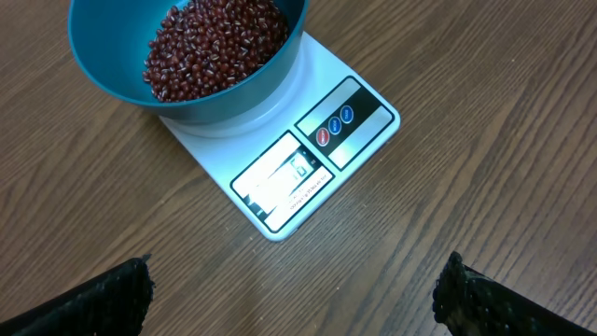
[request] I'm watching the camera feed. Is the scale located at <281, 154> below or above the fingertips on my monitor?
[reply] above
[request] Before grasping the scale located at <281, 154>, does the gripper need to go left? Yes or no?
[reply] yes
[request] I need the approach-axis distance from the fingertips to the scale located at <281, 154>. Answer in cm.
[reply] 15.9
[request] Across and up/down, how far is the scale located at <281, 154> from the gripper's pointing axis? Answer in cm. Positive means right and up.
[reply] [-1.5, -2.7]
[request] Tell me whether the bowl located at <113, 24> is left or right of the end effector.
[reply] left
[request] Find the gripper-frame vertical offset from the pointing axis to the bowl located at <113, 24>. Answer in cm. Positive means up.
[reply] 7.0
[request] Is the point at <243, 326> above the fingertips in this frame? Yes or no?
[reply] no
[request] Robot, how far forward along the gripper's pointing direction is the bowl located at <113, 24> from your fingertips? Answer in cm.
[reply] 18.8
